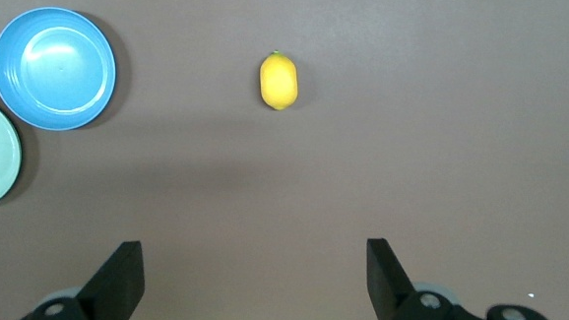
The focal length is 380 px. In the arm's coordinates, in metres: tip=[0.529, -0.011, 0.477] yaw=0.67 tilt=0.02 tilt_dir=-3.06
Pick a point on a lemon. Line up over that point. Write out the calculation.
Lemon: at (279, 81)
Going straight down, the gripper lands at: (277, 112)
Gap right in the image ≈ 0.004 m
Gap up in the image ≈ 0.054 m
Image right, in the arm's axes = (cos(yaw), sin(yaw)) = (cos(0.67), sin(0.67)) = (0.784, 0.621)
Image up, in the arm's axes = (-sin(yaw), cos(yaw)) = (-0.621, 0.784)
Move = gap right × image right + gap up × image up = 0.004 × (0.784, 0.621) + 0.054 × (-0.621, 0.784) = (-0.030, 0.045) m
Target = tip + move = (0.529, -0.011) + (-0.030, 0.045) = (0.499, 0.034) m
Distance to move = √((-0.030)² + 0.045²) = 0.054 m
Lined up before moving (within 0.02 m)? 0.054 ≥ 0.02, so no
